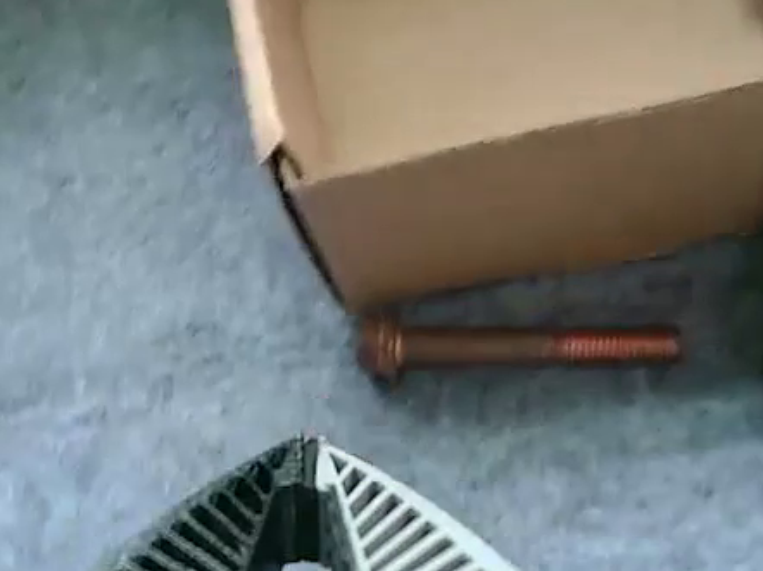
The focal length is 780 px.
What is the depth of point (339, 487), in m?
0.108
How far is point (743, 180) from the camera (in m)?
0.160
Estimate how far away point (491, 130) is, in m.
0.197
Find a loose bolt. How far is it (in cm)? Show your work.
Location: (517, 345)
Edges: (356, 346), (681, 346)
Size in the image = 681 - 356 = 325 px
Real size ~ 7.0 cm
Depth = focal length * real size / size in the image = 780 * 7.0 / 325 = 16.8 cm
